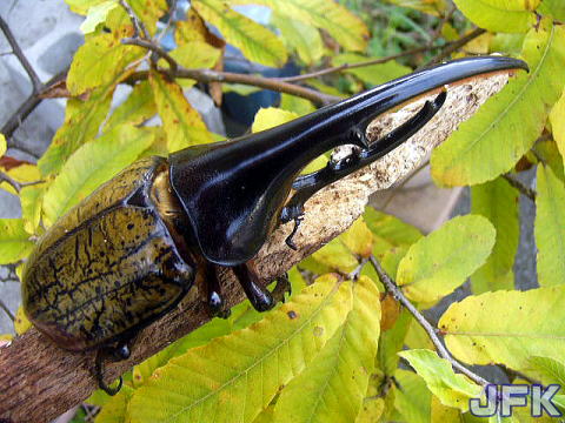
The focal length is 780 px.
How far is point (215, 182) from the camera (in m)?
0.19
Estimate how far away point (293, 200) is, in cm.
18.7
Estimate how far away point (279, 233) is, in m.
0.19
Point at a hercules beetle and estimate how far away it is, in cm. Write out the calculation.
Location: (203, 215)
Endpoints: (30, 317), (517, 60)
Size in the image = sqrt((517 - 30)**2 + (317 - 60)**2) = 551 px
True size ~ 13.5 cm
Distance = focal length * true size / size in the image = 780 * 13.5 / 551 = 19.1 cm
